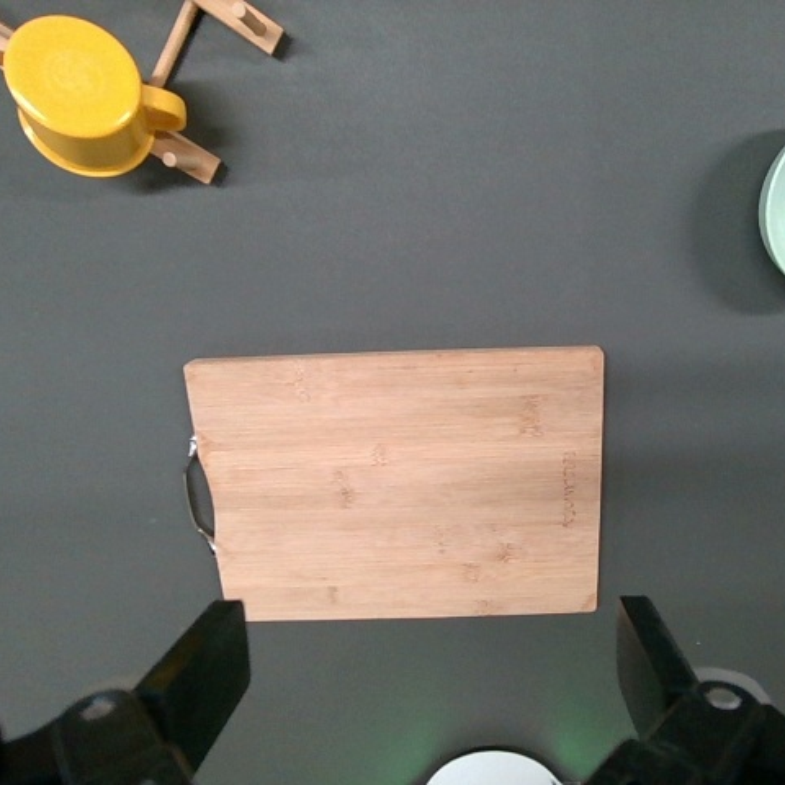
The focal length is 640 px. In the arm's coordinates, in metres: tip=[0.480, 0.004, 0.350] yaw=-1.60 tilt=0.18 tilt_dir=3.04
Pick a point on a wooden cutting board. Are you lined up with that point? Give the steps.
Wooden cutting board: pixel (401, 483)
Going straight down, the gripper lands at: (465, 363)
Offset right in the image ~ -0.055 m
Offset up in the image ~ -0.101 m
Image right, in the arm's axes = (cos(yaw), sin(yaw)) = (cos(-1.60), sin(-1.60)) = (-0.029, -1.000)
Image up, in the arm's axes = (-sin(yaw), cos(yaw)) = (1.000, -0.029)
Move = offset right * image right + offset up * image up = -0.055 * (-0.029, -1.000) + (-0.101) * (1.000, -0.029) = (-0.099, 0.058) m
Goal = tip + move = (0.480, 0.004) + (-0.099, 0.058) = (0.381, 0.062) m
Distance to move = sqrt((-0.099)**2 + 0.058**2) = 0.115 m
Lined up (within 0.02 m)? 0.115 >= 0.02, so no
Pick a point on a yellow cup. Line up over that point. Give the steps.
Yellow cup: pixel (89, 113)
Going straight down, the gripper lands at: (465, 363)
Offset right in the image ~ -0.209 m
Offset up in the image ~ 0.171 m
Image right, in the arm's axes = (cos(yaw), sin(yaw)) = (cos(-1.60), sin(-1.60)) = (-0.029, -1.000)
Image up, in the arm's axes = (-sin(yaw), cos(yaw)) = (1.000, -0.029)
Move = offset right * image right + offset up * image up = -0.209 * (-0.029, -1.000) + 0.171 * (1.000, -0.029) = (0.177, 0.204) m
Goal = tip + move = (0.480, 0.004) + (0.177, 0.204) = (0.657, 0.208) m
Distance to move = sqrt(0.177**2 + 0.204**2) = 0.270 m
Already lined up (within 0.02 m)? 0.270 >= 0.02, so no
